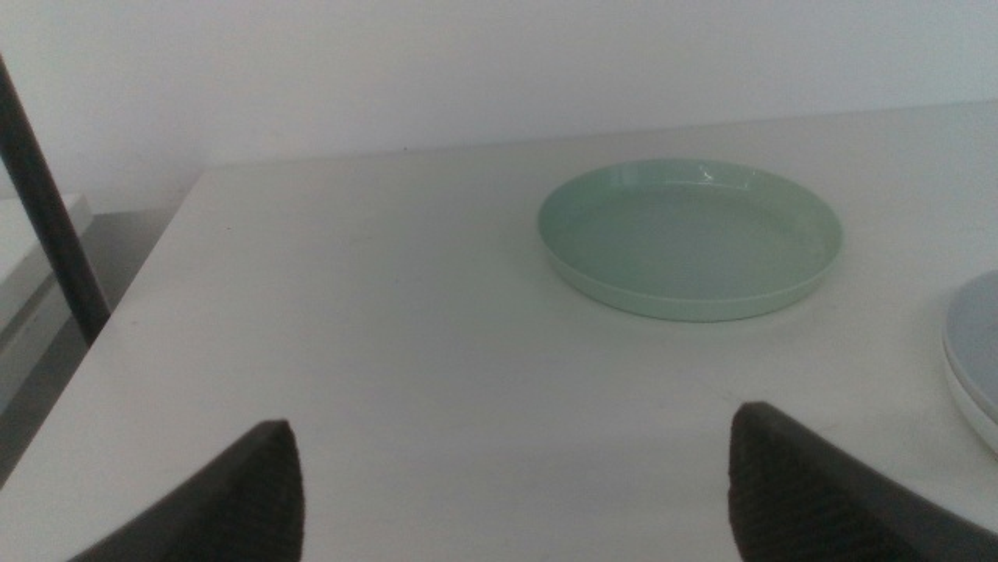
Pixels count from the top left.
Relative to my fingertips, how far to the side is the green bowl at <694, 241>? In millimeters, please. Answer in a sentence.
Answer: The left-right offset of the green bowl at <694, 241> with respect to the end effector is 126 mm right.
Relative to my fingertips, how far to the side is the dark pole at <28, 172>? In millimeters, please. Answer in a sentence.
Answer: The left-right offset of the dark pole at <28, 172> with respect to the end effector is 257 mm left.
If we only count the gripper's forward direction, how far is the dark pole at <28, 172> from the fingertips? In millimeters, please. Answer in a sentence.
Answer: For the fingertips to be even with the dark pole at <28, 172>, the arm must advance 281 mm.
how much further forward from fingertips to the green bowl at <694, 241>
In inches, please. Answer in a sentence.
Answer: The forward distance from the fingertips along the gripper's pointing direction to the green bowl at <694, 241> is 13.4 in.
